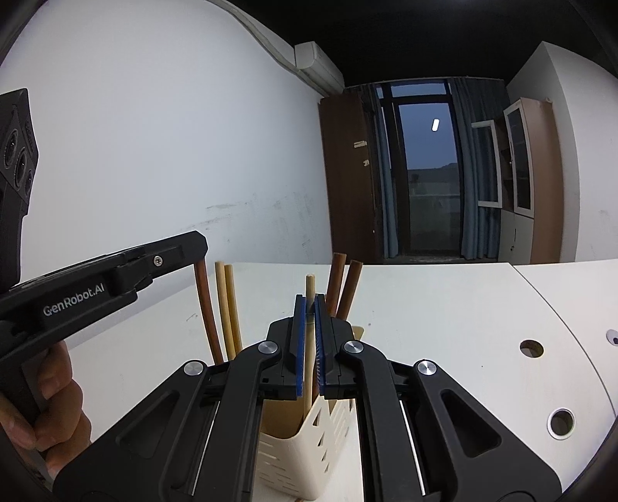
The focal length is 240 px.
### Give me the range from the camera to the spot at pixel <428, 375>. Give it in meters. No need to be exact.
Around 0.06 meters

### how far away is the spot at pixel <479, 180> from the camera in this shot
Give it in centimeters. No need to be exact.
Around 227 centimeters

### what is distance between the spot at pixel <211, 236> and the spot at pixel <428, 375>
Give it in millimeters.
Around 1045 millimeters

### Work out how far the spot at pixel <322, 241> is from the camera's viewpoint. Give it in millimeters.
Around 2041 millimeters

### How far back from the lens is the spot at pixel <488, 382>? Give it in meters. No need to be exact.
Around 0.26 meters

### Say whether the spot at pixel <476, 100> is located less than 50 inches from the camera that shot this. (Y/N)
N

